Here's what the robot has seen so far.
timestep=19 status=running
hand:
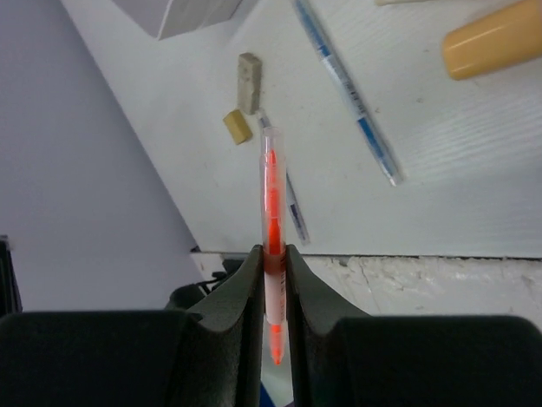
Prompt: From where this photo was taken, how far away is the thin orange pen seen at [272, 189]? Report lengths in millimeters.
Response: Roughly 126 millimetres.

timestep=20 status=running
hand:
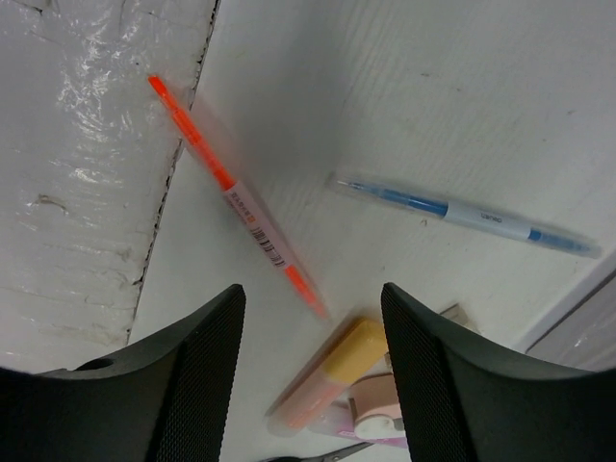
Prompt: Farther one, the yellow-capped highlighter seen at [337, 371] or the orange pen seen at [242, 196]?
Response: The yellow-capped highlighter.

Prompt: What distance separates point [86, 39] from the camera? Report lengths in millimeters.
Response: Roughly 116 millimetres.

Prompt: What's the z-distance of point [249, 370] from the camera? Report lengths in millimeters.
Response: Roughly 229 millimetres.

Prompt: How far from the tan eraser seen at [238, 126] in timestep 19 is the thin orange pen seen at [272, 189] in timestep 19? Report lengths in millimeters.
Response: Roughly 248 millimetres.

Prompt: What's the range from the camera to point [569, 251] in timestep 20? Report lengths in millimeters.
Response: Roughly 204 millimetres.

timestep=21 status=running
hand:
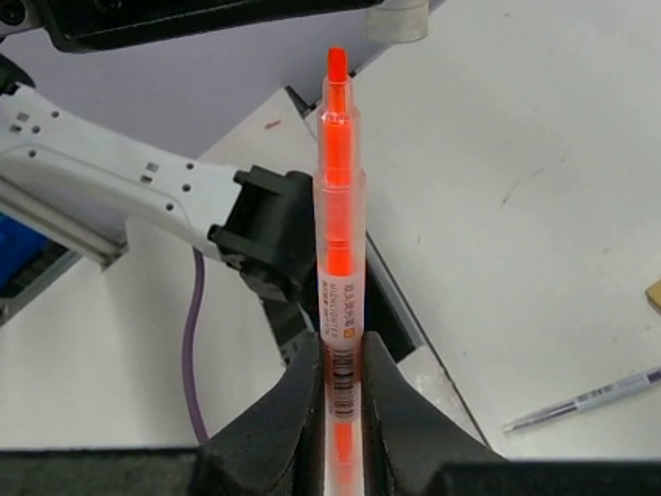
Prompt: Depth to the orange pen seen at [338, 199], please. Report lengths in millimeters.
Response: Roughly 116 millimetres.

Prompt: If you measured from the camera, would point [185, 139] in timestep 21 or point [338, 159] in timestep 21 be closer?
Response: Point [338, 159] in timestep 21.

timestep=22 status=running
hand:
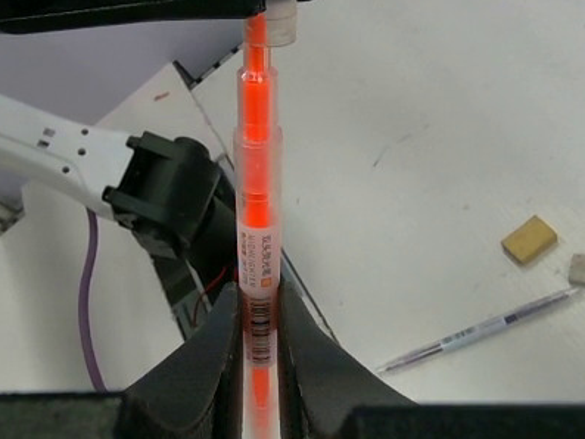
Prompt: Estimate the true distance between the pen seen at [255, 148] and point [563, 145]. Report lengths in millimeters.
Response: Roughly 409 millimetres.

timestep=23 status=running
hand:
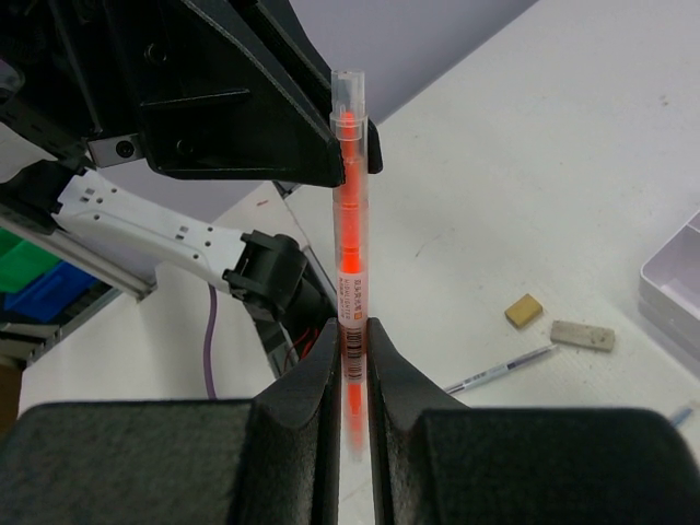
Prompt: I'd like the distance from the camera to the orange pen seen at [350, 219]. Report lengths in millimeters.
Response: Roughly 115 millimetres.

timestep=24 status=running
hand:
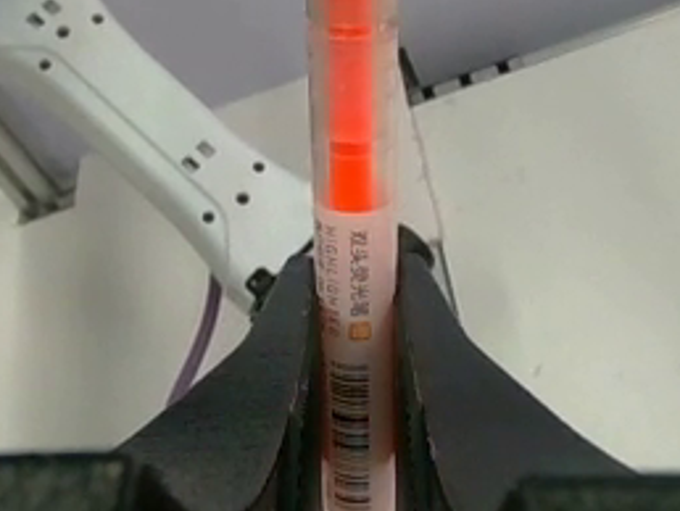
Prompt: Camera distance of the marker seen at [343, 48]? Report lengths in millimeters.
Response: Roughly 112 millimetres.

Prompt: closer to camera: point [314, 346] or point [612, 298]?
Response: Point [314, 346].

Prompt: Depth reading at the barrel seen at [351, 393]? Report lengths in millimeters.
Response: Roughly 126 millimetres.

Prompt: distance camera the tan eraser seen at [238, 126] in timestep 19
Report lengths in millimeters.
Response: Roughly 359 millimetres.

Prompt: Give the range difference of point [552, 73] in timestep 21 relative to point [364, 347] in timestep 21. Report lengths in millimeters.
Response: Roughly 405 millimetres.

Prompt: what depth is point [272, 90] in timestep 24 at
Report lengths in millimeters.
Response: Roughly 796 millimetres.

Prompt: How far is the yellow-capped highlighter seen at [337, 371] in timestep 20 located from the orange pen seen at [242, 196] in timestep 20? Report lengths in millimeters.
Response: Roughly 117 millimetres.

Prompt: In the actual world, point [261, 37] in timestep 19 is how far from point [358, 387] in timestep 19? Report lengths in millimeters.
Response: Roughly 294 millimetres.

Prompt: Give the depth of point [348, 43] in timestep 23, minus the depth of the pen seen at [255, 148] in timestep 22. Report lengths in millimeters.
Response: 543 millimetres.

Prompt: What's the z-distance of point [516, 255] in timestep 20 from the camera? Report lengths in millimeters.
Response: Roughly 201 millimetres.

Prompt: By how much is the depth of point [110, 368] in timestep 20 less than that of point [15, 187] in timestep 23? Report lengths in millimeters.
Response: 340 millimetres.

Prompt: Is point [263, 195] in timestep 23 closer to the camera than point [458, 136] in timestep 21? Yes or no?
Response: No.

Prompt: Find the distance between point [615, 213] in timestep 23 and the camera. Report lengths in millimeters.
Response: Roughly 465 millimetres.

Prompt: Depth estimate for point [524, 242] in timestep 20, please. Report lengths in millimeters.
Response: Roughly 193 millimetres.

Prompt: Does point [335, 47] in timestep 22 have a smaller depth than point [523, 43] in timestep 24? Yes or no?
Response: Yes.

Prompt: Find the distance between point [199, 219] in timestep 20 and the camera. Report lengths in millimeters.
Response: Roughly 164 millimetres.

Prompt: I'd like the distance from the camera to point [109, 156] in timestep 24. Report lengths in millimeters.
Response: Roughly 498 millimetres.

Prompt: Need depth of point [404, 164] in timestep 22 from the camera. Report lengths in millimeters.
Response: Roughly 517 millimetres.

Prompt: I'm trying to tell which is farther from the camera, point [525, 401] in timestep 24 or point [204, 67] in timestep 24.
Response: Point [204, 67] in timestep 24.

